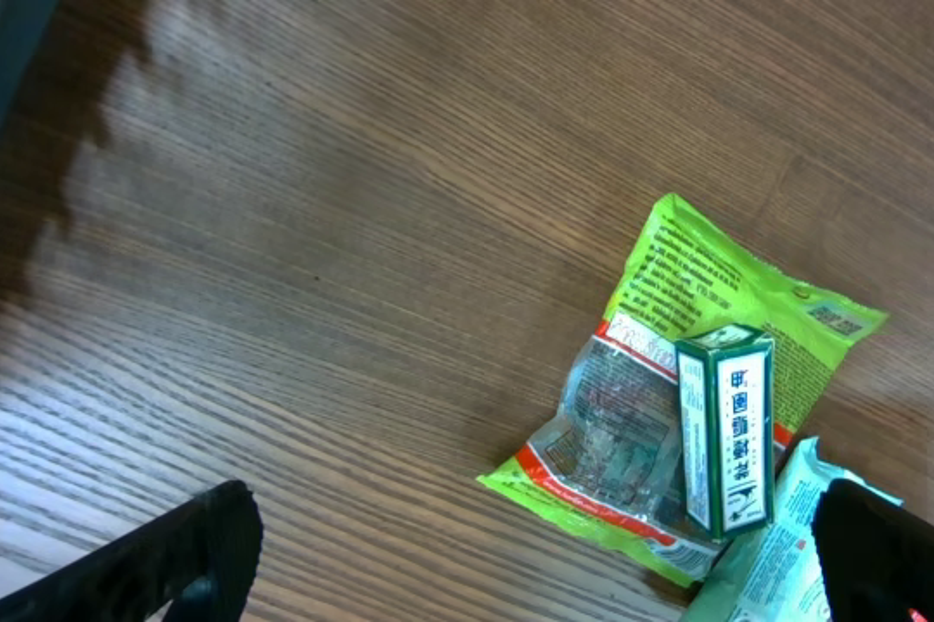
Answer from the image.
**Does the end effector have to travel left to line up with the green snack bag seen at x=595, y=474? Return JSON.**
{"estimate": false}

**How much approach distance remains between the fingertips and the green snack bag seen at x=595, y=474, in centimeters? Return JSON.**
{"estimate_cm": 12.3}

